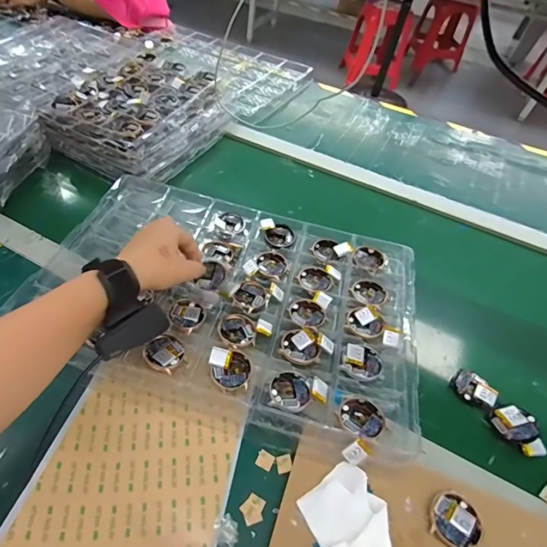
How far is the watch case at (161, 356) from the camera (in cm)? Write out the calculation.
Endpoints: (149, 366), (176, 338)
Physical span: about 4.1 cm
Apparent span = sqrt((176 - 149)^2 + (366 - 338)^2) = 39 px
Focal length: about 390 px
Distance from the camera = focal length * physical span / apparent span = 390 * 4.1 / 39 = 41.0 cm
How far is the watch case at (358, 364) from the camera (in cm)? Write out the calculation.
Endpoints: (342, 353), (382, 370)
Physical span: about 4.8 cm
Apparent span = sqrt((382 - 342)^2 + (370 - 353)^2) = 43 px
Distance from the camera = focal length * physical span / apparent span = 390 * 4.8 / 43 = 43.5 cm
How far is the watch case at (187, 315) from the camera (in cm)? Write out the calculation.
Endpoints: (170, 306), (203, 322)
Physical span: about 4.3 cm
Apparent span = sqrt((203 - 170)^2 + (322 - 306)^2) = 37 px
Distance from the camera = focal length * physical span / apparent span = 390 * 4.3 / 37 = 45.3 cm
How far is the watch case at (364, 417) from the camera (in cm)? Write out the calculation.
Endpoints: (338, 418), (384, 418)
Physical span: about 4.5 cm
Apparent span = 384 - 338 = 46 px
Distance from the camera = focal length * physical span / apparent span = 390 * 4.5 / 46 = 38.2 cm
